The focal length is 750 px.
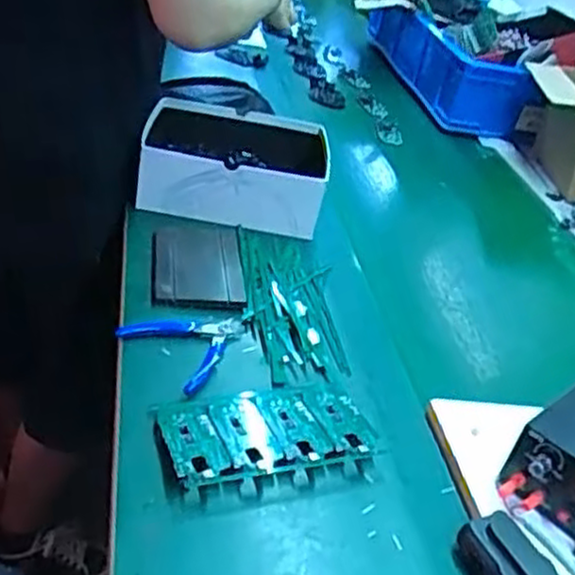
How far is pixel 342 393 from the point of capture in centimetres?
74.8

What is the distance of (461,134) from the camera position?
1.544 m

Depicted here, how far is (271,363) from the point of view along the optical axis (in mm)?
771

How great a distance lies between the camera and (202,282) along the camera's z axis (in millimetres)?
846

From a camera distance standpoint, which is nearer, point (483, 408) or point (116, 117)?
point (483, 408)

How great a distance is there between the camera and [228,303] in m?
0.822

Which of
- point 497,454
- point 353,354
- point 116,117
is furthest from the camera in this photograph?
point 116,117

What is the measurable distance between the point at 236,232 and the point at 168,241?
0.299 ft

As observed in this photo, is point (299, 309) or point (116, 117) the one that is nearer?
point (299, 309)

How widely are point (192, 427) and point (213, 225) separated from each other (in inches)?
14.78

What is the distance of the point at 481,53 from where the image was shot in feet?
4.932

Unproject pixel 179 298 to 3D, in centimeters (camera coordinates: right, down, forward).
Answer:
(-11.9, 1.2, 82.2)

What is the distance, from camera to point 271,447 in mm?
651

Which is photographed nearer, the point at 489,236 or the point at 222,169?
the point at 222,169

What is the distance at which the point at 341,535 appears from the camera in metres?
0.611

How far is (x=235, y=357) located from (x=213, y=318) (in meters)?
0.057

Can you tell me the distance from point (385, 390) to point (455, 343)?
0.500 ft

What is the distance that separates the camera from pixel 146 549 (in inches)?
21.87

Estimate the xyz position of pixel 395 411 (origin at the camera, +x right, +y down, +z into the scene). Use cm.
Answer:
(10.6, 12.3, 75.7)

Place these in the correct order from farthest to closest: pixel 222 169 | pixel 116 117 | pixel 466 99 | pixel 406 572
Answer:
pixel 466 99, pixel 116 117, pixel 222 169, pixel 406 572

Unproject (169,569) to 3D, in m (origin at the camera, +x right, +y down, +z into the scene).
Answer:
(-0.087, 0.206, 0.549)

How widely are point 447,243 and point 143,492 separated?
88.2 cm

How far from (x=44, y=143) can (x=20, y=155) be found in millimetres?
46
